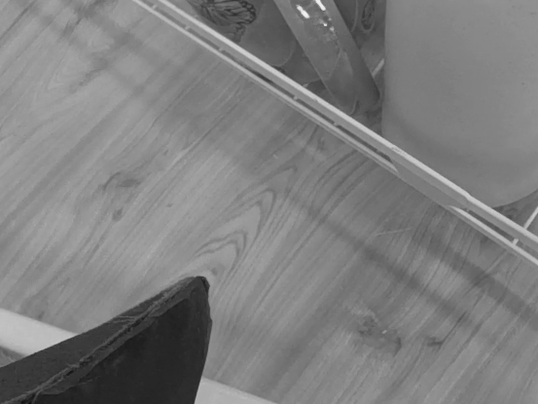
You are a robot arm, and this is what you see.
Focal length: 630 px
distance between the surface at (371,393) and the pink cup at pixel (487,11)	8.5 inches.
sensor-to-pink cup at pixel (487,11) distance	6.8 inches.
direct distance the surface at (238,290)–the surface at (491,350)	5.7 inches.
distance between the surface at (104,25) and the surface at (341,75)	9.7 inches.
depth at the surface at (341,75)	9.8 inches.
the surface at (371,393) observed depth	12.7 inches.
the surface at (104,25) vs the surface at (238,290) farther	The surface at (104,25).
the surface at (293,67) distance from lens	12.0 inches.
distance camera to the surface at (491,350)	12.1 inches.
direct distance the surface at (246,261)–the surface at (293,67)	4.6 inches.
